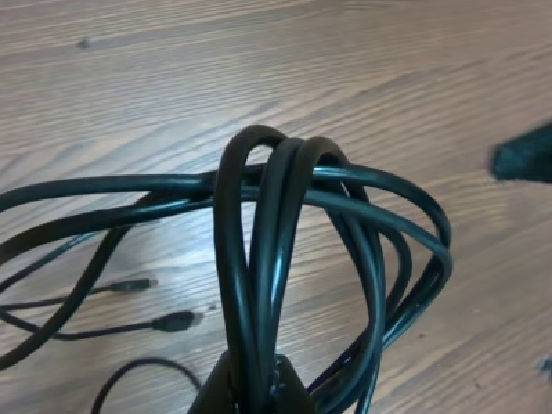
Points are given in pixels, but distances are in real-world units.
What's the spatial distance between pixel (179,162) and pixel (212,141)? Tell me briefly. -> They're about 0.038 meters apart.
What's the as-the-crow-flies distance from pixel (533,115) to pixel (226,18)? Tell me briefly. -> I'd say 0.369 meters.
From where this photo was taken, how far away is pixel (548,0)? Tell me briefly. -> The depth is 0.571 meters.
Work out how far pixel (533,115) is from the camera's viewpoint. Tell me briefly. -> Roughly 0.533 meters.
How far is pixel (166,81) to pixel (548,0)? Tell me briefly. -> approx 0.487 meters
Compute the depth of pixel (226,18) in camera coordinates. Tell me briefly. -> The camera is 0.447 meters from pixel (226,18).
